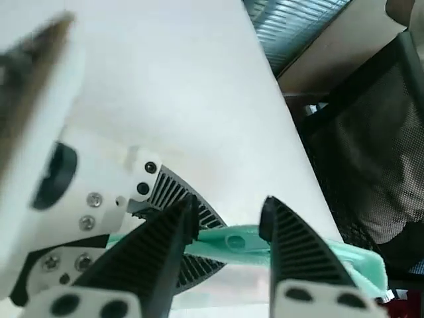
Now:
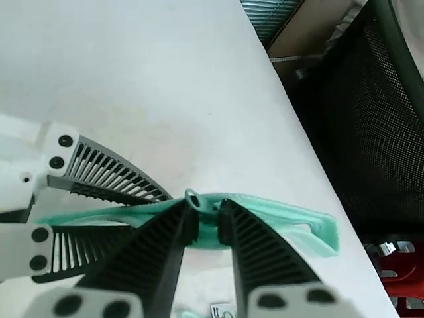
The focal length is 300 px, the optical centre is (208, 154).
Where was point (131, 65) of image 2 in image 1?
[148, 100]
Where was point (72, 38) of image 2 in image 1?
[95, 70]
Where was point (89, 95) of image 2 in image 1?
[105, 126]
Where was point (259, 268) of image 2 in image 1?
on the gripper
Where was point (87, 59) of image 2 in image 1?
[106, 91]
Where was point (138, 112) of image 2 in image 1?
[150, 147]
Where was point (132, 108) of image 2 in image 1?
[145, 142]
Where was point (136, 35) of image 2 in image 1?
[155, 72]
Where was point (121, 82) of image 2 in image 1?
[137, 115]
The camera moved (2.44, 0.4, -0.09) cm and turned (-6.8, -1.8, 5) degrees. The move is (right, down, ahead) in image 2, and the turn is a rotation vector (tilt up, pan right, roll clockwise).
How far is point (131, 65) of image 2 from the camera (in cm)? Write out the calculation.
Match in image 1: (148, 100)
Lens distortion: small
Corrected for the turn = (148, 100) rotated by (6.8, 1.8, -5) degrees = (150, 68)
Shift in x = 150 − 131 = 19 px
Pixels from centre = 150 − 208 = -58 px
Depth = (focal length × move right − pixels from centre × move ahead) ÷ shift = (300 × 2.44 − (-58) × (-0.09)) ÷ 19 = (732 − 5.22) ÷ 19 = 726.78 ÷ 19 = 38.3 cm
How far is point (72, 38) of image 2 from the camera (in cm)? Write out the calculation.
Match in image 1: (95, 70)
Lens distortion: small
Corrected for the turn = (95, 70) rotated by (6.8, 1.8, -5) degrees = (93, 42)
Shift in x = 93 − 72 = 21 px
Pixels from centre = 93 − 208 = -115 px
Depth = (focal length × move right − pixels from centre × move ahead) ÷ shift = (300 × 2.44 − (-115) × (-0.09)) ÷ 21 = (732 − 10.35) ÷ 21 = 721.65 ÷ 21 = 34.4 cm
